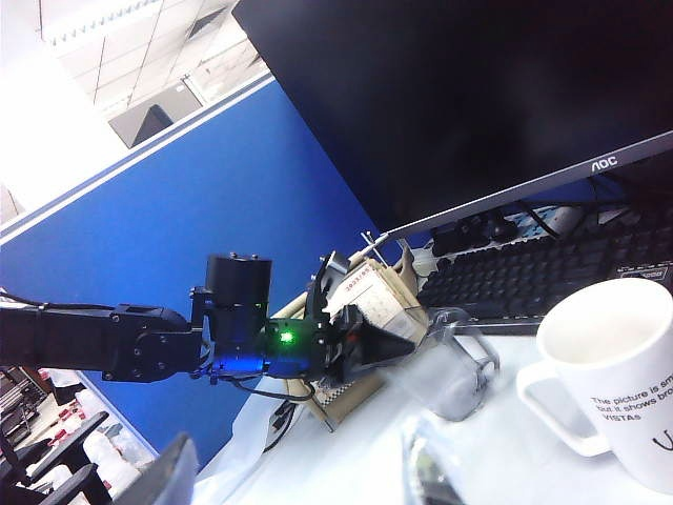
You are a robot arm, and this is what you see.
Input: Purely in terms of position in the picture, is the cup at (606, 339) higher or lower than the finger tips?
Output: The cup at (606, 339) is higher in the picture.
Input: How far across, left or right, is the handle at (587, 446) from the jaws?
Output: For the fingers to line up with the handle at (587, 446), the hand should shift 7.5 inches right.
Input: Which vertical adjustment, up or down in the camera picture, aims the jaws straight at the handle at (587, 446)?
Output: In this camera frame, the fingers aim at the handle at (587, 446) once they move down.
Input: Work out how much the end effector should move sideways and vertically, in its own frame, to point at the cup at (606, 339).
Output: The sideways and vertical offset from the gripper's axis to the cup at (606, 339) is 7.4 inches right and 5.7 inches down.
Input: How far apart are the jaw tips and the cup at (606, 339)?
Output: The cup at (606, 339) sits 12.1 inches from the gripper's fingertips.
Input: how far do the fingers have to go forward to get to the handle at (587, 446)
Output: The handle at (587, 446) lies ahead of the gripper tips, along the gripper axis, by 6.9 inches.
